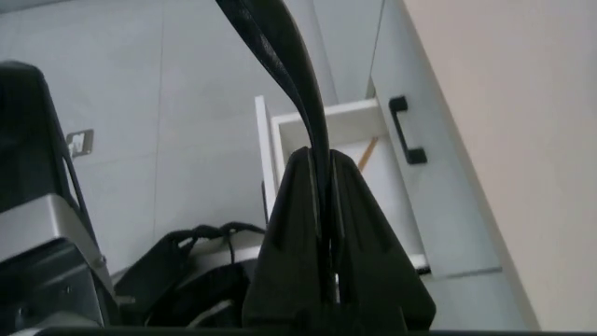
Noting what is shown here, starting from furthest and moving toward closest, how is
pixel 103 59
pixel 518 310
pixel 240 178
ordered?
1. pixel 103 59
2. pixel 240 178
3. pixel 518 310

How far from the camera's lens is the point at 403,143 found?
1.441 feet

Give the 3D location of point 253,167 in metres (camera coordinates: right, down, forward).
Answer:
(-0.166, 0.003, 1.169)

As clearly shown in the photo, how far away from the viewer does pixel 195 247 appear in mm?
849

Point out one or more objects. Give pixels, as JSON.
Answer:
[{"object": "drawer", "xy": [265, 149]}, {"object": "spoon handle", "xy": [280, 65]}]

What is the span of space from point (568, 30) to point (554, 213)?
0.757ft

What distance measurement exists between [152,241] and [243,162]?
1.457 ft

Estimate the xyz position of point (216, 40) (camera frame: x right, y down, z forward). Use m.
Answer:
(-0.372, -0.589, 1.423)

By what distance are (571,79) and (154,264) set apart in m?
0.882

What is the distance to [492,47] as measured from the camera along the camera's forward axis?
339 millimetres

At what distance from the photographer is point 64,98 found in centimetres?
144.6

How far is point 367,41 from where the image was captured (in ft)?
1.860

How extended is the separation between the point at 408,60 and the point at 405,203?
385 mm

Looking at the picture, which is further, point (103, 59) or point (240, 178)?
point (103, 59)

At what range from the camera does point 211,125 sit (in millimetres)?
1264

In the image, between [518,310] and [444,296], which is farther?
[444,296]

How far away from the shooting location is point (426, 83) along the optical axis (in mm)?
339

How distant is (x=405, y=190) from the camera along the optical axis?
27.56 inches
